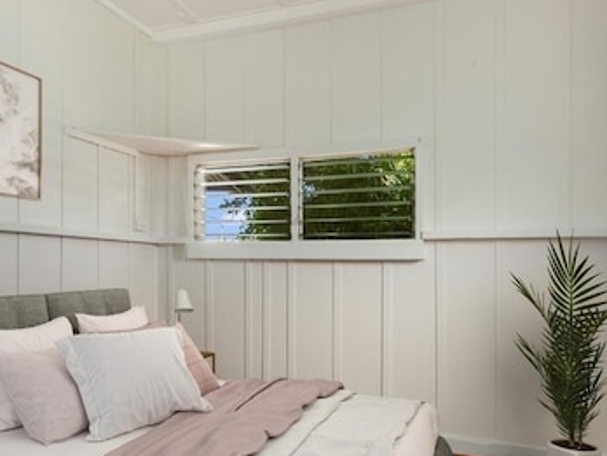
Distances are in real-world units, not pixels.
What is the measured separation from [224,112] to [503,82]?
74.3 inches

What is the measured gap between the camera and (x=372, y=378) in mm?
3614

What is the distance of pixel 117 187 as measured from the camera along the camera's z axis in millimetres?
3679

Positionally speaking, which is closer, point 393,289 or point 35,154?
point 35,154

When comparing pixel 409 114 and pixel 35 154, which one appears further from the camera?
pixel 409 114

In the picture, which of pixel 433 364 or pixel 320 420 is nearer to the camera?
pixel 320 420

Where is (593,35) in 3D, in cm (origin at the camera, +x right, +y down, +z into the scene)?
(164, -109, 343)

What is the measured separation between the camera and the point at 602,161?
3.36 m

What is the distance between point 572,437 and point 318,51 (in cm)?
281

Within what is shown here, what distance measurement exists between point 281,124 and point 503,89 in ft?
4.69

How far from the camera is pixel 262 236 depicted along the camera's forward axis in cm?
398

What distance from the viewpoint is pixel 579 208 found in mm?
3369

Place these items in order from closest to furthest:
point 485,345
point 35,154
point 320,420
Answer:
point 320,420 < point 35,154 < point 485,345

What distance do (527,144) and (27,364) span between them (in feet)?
9.89

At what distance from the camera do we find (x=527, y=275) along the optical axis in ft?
11.2

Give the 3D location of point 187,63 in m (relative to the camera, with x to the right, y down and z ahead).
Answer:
(-0.91, -1.26, 4.19)

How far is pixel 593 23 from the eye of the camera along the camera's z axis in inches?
135

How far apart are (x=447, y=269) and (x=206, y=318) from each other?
1745 millimetres

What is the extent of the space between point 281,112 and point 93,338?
2309 mm

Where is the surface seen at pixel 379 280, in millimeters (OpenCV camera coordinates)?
(485, 354, 3653)

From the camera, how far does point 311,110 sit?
389 centimetres

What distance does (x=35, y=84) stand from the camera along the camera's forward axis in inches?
116

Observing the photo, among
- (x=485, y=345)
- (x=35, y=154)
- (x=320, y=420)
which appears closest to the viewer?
(x=320, y=420)
